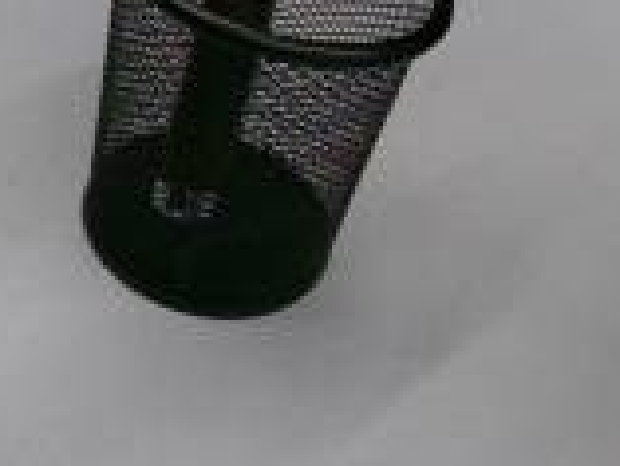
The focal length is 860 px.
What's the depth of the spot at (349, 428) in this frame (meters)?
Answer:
0.245 m
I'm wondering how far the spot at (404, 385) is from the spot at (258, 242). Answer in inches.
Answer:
2.5 in
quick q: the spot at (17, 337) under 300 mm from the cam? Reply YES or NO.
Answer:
YES
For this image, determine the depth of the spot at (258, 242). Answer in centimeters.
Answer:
24.4 cm
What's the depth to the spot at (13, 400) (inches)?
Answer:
8.7 in
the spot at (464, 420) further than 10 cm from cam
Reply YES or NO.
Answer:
YES
